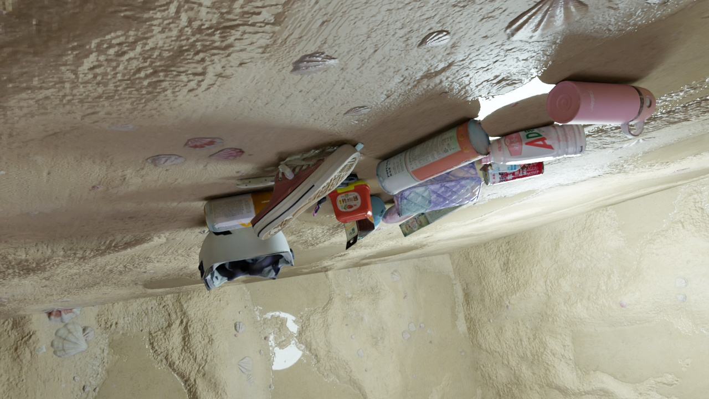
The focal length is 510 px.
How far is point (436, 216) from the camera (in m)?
1.435
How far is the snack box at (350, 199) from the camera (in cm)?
114.4
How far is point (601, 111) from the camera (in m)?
0.786
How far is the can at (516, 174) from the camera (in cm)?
120.3
